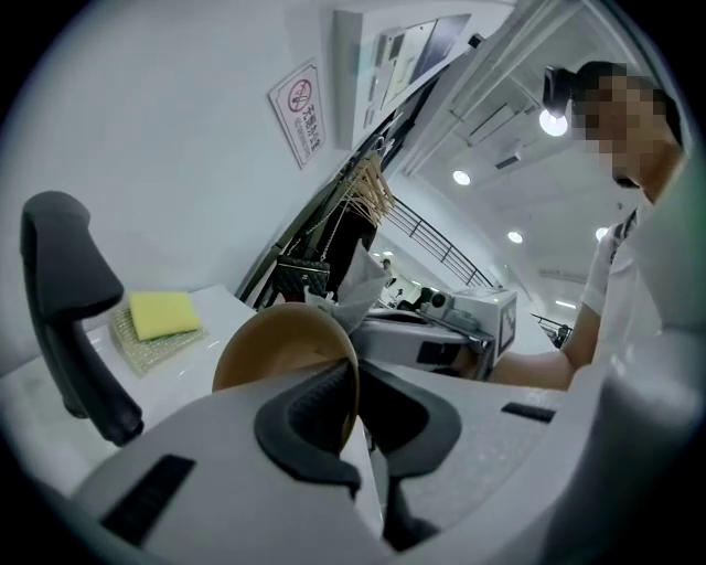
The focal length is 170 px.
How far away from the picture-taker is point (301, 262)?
57.4cm

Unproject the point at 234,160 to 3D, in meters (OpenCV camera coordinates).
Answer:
(-0.192, -0.192, 0.203)

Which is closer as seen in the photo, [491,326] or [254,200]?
[491,326]

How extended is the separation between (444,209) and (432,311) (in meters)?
7.174

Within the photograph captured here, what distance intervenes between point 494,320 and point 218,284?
20.79 inches

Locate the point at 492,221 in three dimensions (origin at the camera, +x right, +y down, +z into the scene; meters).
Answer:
(5.247, -2.154, 4.997)

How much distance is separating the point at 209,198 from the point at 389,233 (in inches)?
272.57

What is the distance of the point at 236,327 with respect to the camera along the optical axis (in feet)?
0.975

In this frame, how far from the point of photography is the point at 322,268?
619 mm

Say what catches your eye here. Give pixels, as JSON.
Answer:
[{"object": "brown bowl", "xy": [276, 351]}]

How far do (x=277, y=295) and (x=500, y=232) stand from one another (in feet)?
25.143

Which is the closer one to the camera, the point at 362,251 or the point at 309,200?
the point at 362,251

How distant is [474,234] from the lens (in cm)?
551.1

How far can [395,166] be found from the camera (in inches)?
198.86

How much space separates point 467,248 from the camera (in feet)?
18.473

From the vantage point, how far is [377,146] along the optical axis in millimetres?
647

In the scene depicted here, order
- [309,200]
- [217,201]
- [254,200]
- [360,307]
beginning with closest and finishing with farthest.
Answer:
[360,307], [217,201], [254,200], [309,200]

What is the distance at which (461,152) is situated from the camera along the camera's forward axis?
410.7 centimetres
